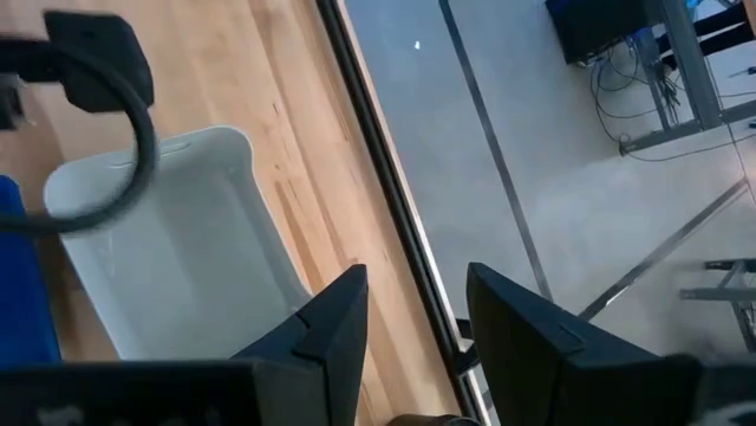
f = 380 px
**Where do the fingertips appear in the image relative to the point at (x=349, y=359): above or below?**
Above.

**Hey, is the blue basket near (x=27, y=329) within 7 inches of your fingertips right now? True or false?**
False.

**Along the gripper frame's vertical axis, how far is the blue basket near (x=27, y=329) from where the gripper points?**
5.6 inches down.

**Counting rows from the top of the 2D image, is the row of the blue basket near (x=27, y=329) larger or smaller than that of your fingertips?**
Larger.

